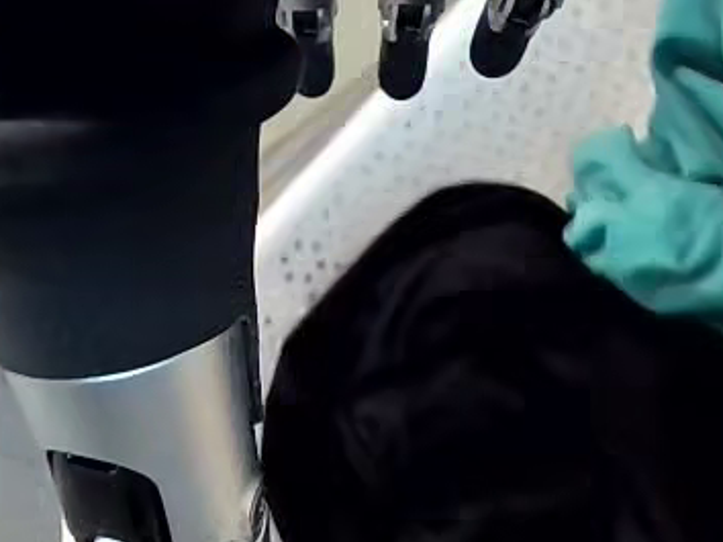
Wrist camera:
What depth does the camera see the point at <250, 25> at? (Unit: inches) It's about 2.1 inches away.
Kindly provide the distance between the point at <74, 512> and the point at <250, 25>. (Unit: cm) I'd say 5.9 centimeters.
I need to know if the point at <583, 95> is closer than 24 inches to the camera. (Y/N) Y
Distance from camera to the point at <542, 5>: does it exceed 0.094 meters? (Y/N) Y
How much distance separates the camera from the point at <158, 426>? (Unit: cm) I'd estimate 6.6 centimeters.
